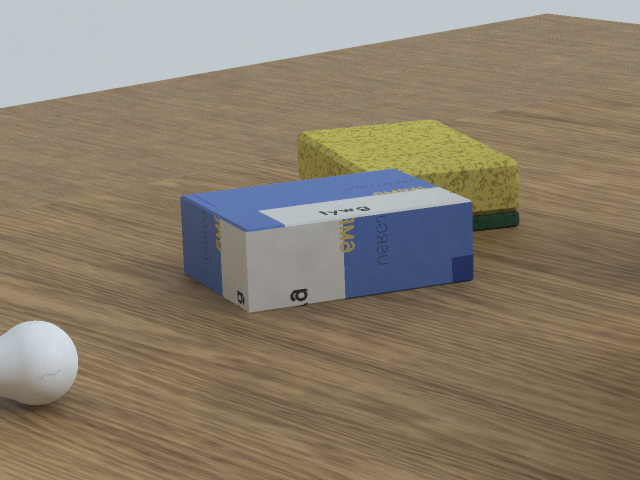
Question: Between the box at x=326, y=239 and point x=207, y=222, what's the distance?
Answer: 5 cm

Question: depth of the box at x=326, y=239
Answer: 79 cm

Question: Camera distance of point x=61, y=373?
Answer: 69 cm

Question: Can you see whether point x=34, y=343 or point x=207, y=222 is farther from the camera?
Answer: Point x=207, y=222

